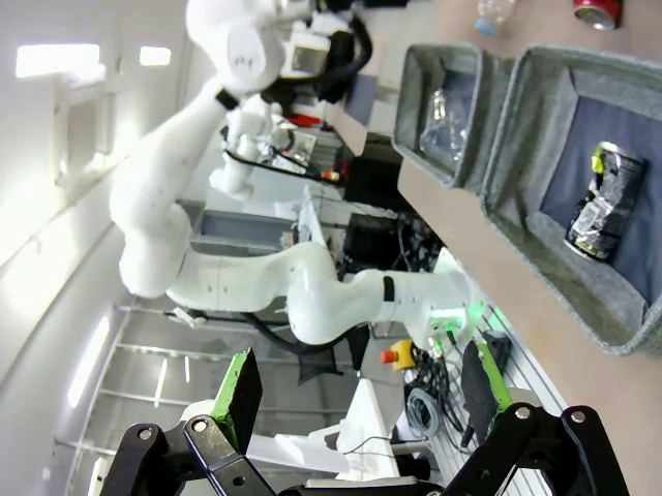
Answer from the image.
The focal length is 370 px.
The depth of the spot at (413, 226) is 283.1 centimeters.
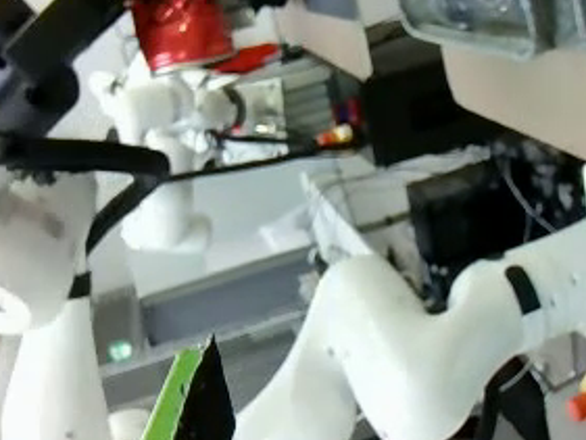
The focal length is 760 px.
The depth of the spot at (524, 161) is 277.7 centimeters.
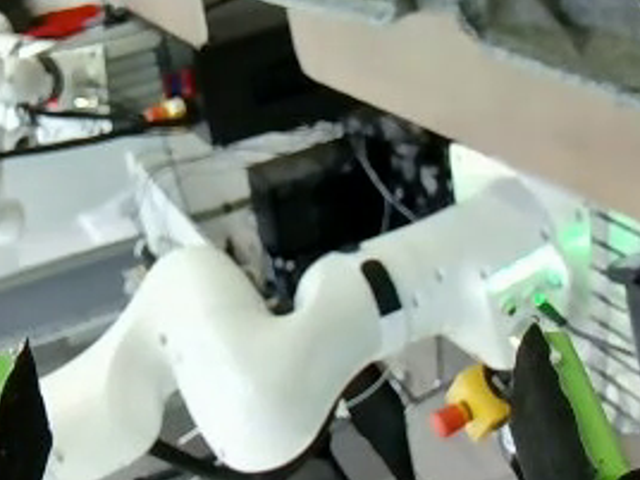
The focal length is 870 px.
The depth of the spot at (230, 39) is 182.3 centimeters.
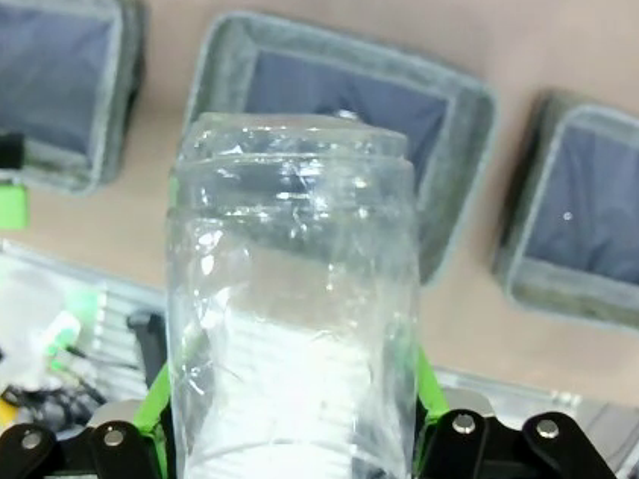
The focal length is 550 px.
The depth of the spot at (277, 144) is 11.4 centimeters.
